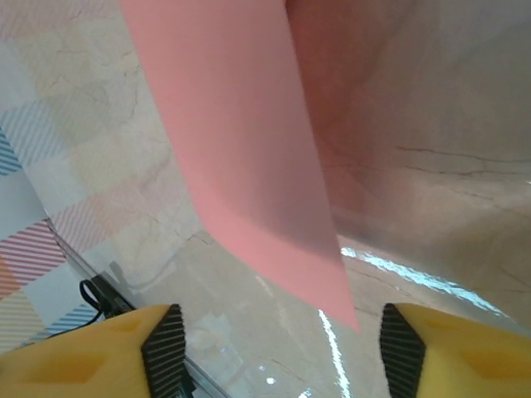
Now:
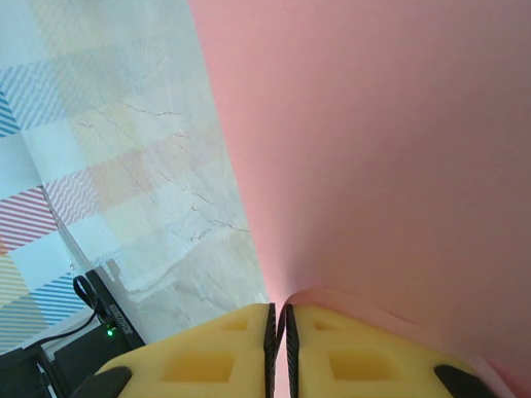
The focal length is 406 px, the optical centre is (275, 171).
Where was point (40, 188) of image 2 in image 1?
[46, 221]
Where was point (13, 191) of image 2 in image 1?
[21, 226]
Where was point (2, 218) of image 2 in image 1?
[12, 254]
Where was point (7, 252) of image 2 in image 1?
[20, 287]
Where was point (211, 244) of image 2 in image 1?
[143, 99]
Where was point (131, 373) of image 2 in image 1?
on the gripper
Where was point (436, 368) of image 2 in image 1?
on the gripper
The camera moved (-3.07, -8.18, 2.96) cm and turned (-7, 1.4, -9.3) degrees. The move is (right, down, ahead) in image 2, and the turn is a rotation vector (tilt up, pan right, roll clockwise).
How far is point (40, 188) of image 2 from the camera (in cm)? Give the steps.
In image 1: (46, 221)
Lens distortion: small
Corrected for the turn = (46, 221) rotated by (7, -1.4, 9.3) degrees = (32, 133)
Shift in y = 133 − 188 = -55 px
Pixels from centre = 133 − 171 = -38 px
Depth = (focal length × move down − pixels from centre × move ahead) ÷ shift = (406 × (-8.18) − (-38) × 2.96) ÷ (-55) = (-3321.08 − (-112.48)) ÷ (-55) = -3208.6 ÷ (-55) = 58.3 cm
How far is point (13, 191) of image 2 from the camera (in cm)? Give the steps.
In image 1: (21, 226)
Lens distortion: small
Corrected for the turn = (21, 226) rotated by (7, -1.4, 9.3) degrees = (6, 134)
Shift in y = 134 − 191 = -57 px
Pixels from centre = 134 − 171 = -37 px
Depth = (focal length × move down − pixels from centre × move ahead) ÷ shift = (406 × (-8.18) − (-37) × 2.96) ÷ (-57) = (-3321.08 − (-109.52)) ÷ (-57) = -3211.56 ÷ (-57) = 56.3 cm
